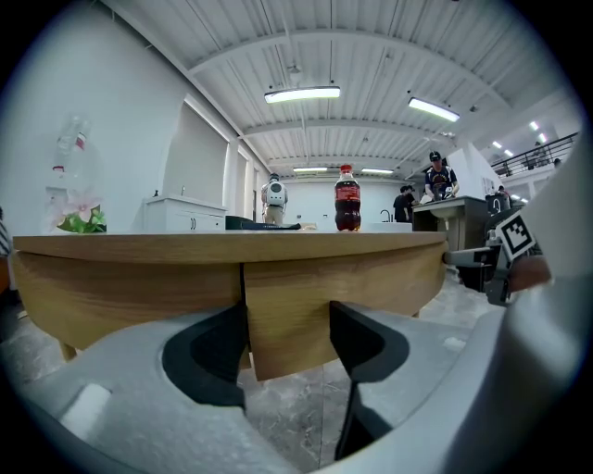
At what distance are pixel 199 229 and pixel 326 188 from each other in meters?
5.07

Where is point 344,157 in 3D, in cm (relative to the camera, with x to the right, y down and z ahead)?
(169.7, -254.2, 413.9)

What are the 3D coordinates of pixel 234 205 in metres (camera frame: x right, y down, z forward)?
(-1.334, -0.663, 3.067)

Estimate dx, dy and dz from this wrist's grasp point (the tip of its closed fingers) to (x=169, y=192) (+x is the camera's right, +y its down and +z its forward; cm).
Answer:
(-172.0, -64.4, 141.6)

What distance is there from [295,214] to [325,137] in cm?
314.8

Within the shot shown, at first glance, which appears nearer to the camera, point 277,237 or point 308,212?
point 277,237

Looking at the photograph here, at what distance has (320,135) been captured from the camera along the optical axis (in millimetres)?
3203

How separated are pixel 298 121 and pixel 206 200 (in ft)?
8.51

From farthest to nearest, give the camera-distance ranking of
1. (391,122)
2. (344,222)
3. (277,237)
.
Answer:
(391,122)
(344,222)
(277,237)

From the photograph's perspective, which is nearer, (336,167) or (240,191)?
(240,191)

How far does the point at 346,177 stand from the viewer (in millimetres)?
308

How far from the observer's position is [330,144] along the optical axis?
361.0cm

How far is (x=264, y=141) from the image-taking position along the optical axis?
11.401 feet

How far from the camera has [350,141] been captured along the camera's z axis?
3330mm

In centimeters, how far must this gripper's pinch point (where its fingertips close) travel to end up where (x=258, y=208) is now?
481.1

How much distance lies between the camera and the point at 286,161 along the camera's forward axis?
14.607ft

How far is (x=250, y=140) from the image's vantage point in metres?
3.23

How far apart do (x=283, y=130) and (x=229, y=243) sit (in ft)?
11.66

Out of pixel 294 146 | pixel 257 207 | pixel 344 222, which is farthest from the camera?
pixel 257 207

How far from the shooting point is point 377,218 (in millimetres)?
4941

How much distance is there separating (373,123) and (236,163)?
329.4cm

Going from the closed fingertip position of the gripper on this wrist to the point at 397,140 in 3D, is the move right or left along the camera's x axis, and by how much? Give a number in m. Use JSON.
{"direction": "right", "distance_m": 2.858}

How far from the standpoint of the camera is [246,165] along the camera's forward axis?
381.9 cm

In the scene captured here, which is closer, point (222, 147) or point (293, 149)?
point (222, 147)

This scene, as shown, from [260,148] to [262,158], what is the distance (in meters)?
0.38

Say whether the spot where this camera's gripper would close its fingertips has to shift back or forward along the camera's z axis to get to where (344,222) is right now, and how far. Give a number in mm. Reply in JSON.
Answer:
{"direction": "forward", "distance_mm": 197}

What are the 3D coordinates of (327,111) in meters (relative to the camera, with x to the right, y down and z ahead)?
(0.724, -2.573, 2.321)
